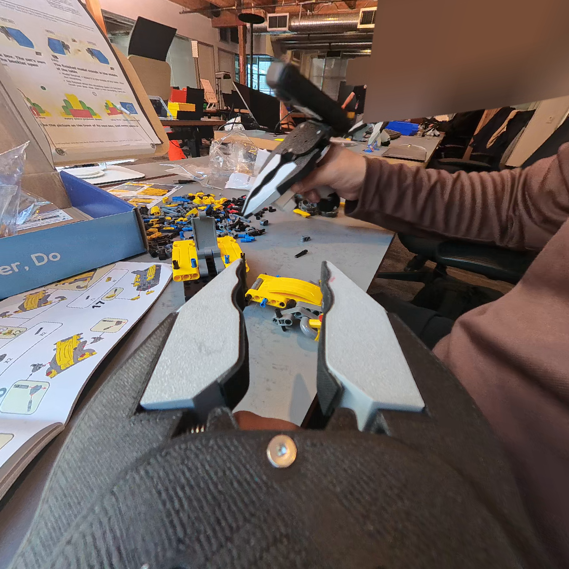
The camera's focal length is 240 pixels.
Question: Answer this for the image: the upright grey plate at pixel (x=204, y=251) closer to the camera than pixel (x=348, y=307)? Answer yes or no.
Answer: no

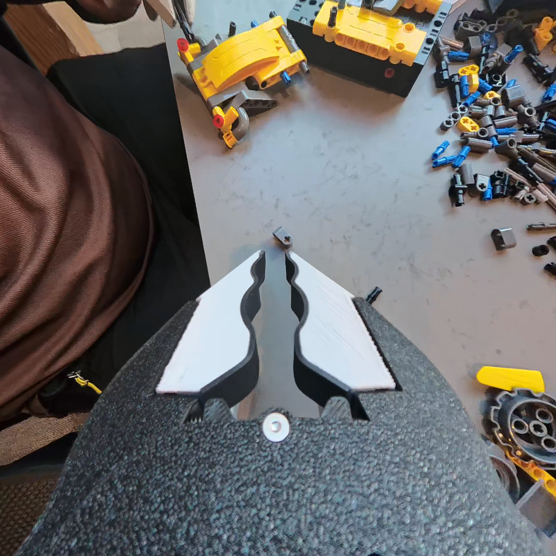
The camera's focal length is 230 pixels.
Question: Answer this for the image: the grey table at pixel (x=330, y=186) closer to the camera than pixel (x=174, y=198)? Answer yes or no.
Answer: yes

